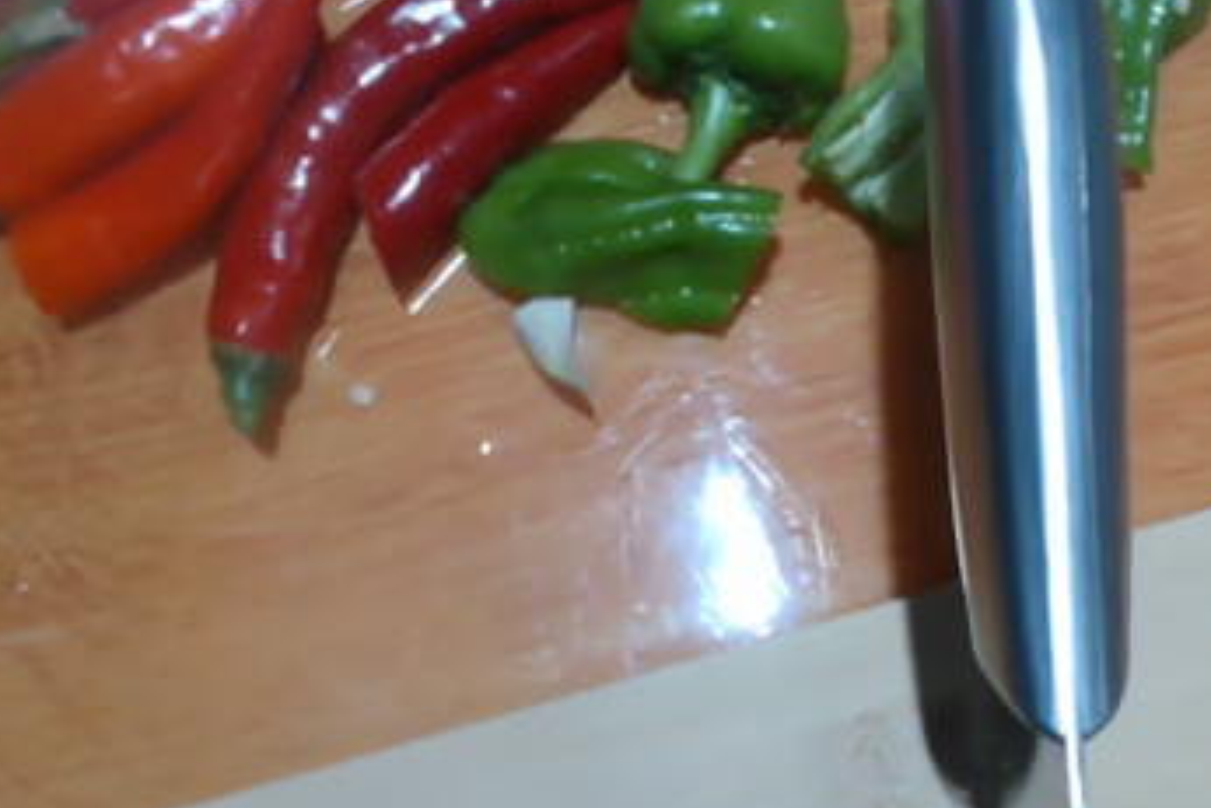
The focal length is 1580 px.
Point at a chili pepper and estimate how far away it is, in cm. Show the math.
Pixel: (736, 36)
Endpoints: (638, 80), (841, 80)
Size in the image = 841 - 638 = 203 px
Real size ≈ 3.6 cm
Depth = focal length × real size / size in the image = 1580 × 3.6 / 203 = 28.0 cm
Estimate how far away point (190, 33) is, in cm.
27.0
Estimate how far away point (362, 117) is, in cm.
27.5
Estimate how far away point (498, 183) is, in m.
0.282
